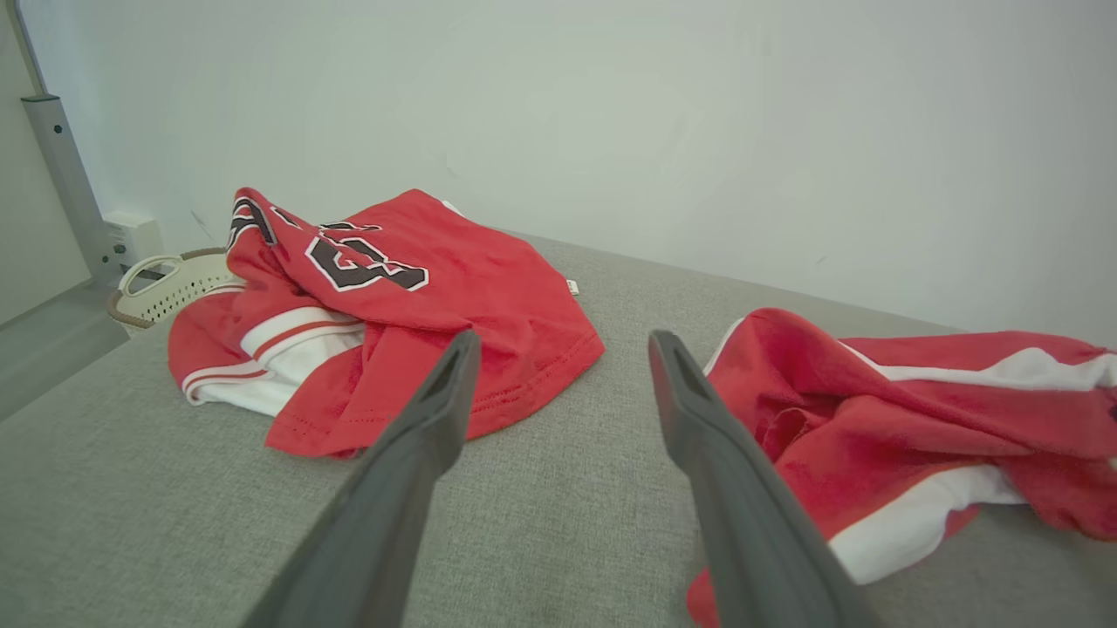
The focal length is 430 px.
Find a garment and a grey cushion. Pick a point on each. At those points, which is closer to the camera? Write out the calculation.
Garment: at (311, 341), depth ≈ 20.8 cm
Grey cushion: at (157, 511), depth ≈ 16.4 cm
Comparison: 16.4 < 20.8
Answer: grey cushion
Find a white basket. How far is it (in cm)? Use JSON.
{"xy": [207, 264], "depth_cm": 68.3}
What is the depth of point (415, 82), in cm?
55.7
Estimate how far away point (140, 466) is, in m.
0.18
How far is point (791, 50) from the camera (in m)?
0.48
